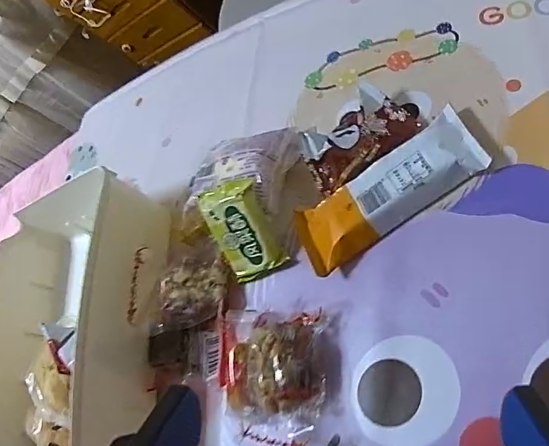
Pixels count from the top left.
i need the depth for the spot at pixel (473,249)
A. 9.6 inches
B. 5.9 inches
A
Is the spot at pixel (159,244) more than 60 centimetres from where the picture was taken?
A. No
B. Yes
A
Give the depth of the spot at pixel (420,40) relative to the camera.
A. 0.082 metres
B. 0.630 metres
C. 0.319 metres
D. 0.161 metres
C
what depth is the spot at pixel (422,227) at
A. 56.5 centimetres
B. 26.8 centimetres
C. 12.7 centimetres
B
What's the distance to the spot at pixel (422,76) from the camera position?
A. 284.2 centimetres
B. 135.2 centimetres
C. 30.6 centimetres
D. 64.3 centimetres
C
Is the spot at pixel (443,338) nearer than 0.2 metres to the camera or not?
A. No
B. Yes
A
